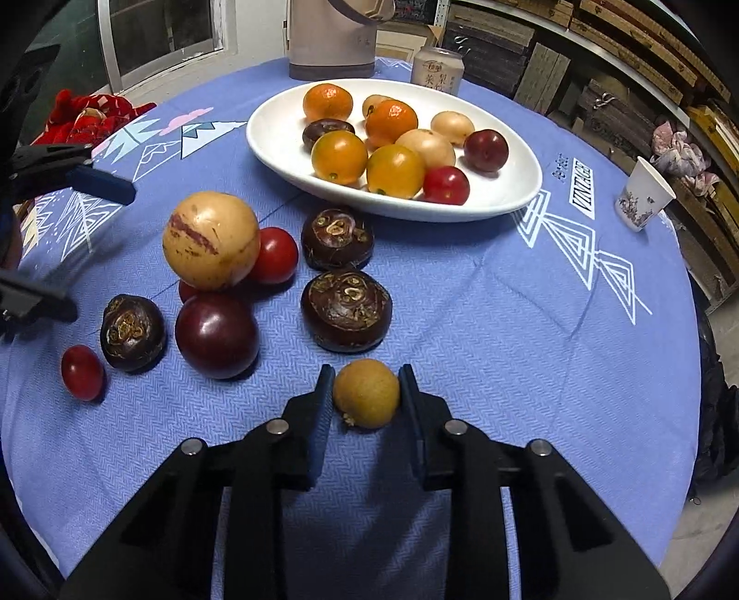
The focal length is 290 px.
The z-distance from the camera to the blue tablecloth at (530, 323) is 5.9 in.
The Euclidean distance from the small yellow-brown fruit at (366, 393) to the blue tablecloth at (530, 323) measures 4.4 in.
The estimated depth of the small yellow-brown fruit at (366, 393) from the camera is 4.1 in.
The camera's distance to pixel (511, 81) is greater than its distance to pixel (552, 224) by 24.5 in.
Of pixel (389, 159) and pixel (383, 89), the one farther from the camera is pixel (383, 89).
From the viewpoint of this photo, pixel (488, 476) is 2.2 in away.
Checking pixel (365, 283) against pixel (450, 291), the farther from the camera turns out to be pixel (450, 291).
